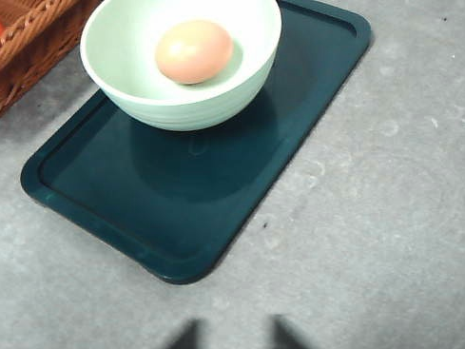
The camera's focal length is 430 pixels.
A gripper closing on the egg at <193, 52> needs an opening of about 0.052 metres.
